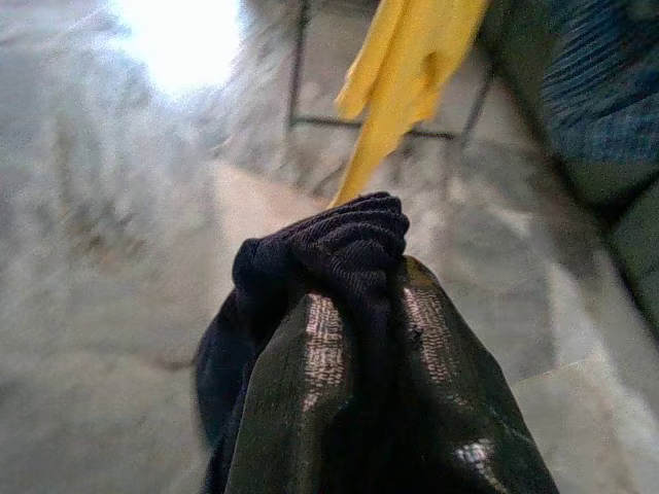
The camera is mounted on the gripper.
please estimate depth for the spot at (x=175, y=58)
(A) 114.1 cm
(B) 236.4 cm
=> (A) 114.1 cm
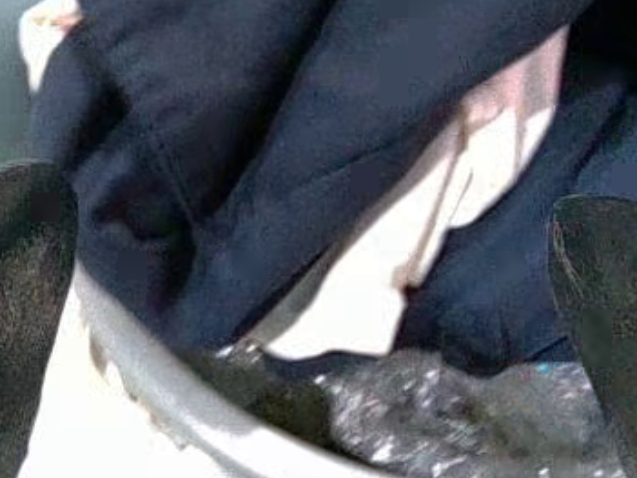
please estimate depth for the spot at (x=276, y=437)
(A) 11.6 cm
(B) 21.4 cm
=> (B) 21.4 cm
